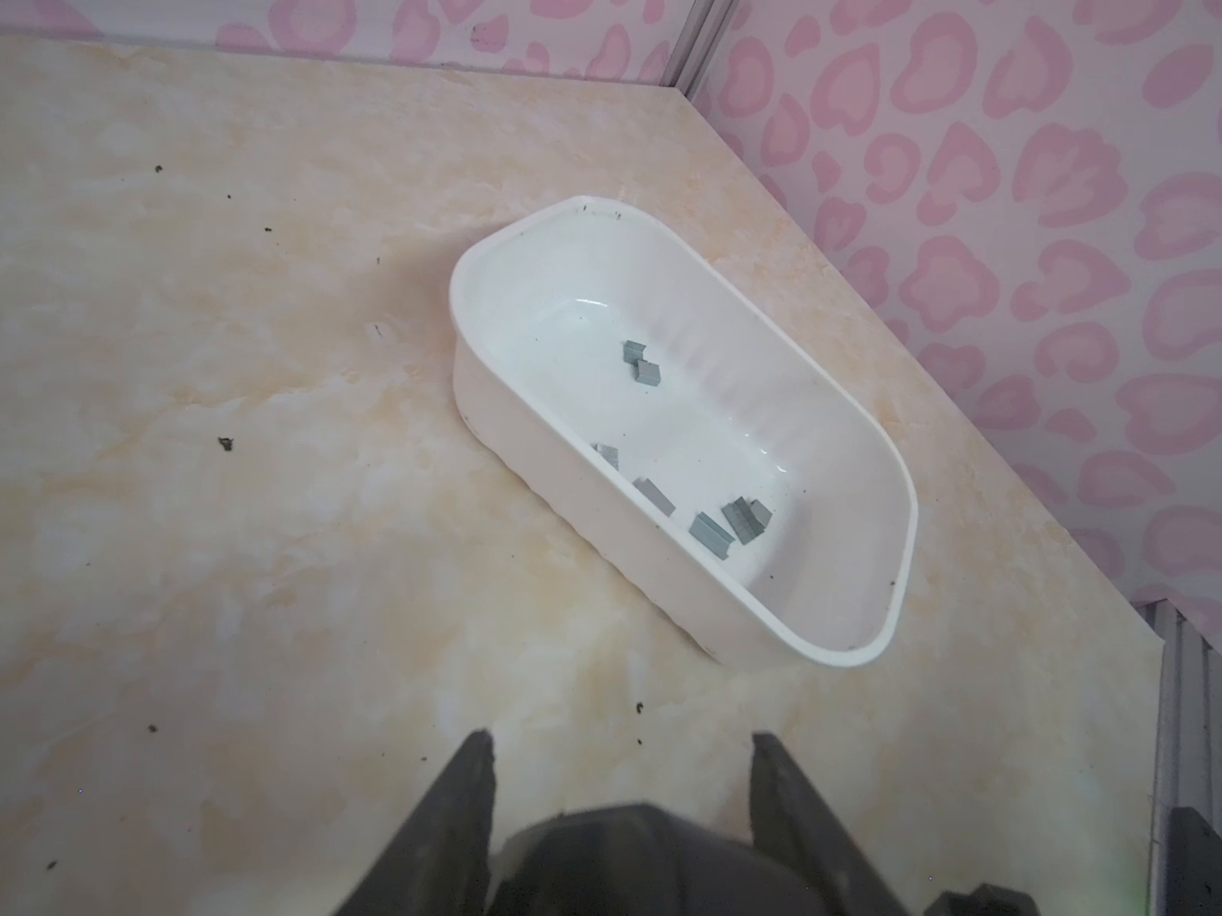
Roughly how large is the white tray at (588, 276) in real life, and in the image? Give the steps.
Real size ≈ 24.3 cm
Opposite edges: (478, 243), (893, 631)
Apparent size = sqrt((893 - 478)^2 + (631 - 243)^2) = 568 px
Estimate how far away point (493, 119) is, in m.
0.408
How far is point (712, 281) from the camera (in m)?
0.304
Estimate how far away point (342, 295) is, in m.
0.271
